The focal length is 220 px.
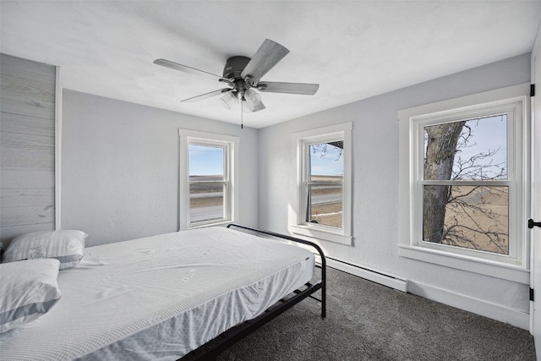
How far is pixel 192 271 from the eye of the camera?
5.32 feet

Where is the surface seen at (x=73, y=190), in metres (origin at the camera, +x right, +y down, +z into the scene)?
(-2.25, 0.12, 2.52)

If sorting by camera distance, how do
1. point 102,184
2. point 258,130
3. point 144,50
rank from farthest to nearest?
1. point 258,130
2. point 102,184
3. point 144,50

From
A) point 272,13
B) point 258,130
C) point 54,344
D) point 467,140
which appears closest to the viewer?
point 54,344

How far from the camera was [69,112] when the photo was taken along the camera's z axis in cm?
249

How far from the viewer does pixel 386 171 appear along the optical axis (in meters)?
2.69

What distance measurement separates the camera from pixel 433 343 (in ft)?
5.74

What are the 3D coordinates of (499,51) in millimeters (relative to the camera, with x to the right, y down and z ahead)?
(1873, -1059, 1815)

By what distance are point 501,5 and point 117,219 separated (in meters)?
3.97

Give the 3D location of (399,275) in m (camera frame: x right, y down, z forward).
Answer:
(1.51, 1.11, 2.59)

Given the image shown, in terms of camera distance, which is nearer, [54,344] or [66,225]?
[54,344]

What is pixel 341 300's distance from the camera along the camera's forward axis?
7.80 ft

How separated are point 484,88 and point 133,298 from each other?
3.24 m

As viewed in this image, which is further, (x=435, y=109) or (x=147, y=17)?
(x=435, y=109)

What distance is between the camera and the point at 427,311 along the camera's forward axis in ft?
7.06

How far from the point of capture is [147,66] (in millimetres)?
2012

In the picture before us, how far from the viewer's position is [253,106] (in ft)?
6.74

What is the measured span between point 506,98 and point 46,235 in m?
3.97

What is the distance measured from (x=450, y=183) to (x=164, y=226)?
11.8 feet

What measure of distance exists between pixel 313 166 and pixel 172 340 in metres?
3.04

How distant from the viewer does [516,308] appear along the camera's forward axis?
75.4 inches

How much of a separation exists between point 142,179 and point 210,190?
1085 mm

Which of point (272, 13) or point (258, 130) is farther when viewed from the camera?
point (258, 130)
